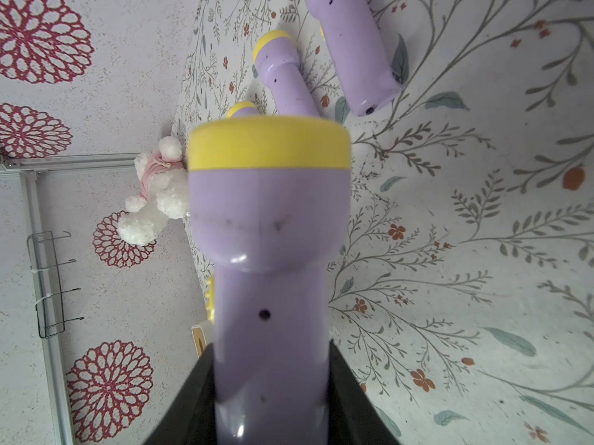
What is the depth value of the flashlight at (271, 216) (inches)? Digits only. 2.4
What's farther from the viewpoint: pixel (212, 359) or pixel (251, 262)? pixel (212, 359)
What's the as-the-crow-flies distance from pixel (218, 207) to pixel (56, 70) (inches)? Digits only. 26.4
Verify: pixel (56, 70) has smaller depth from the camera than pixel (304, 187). no
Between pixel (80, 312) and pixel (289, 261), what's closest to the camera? pixel (289, 261)
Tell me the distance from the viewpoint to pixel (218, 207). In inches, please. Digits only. 2.4
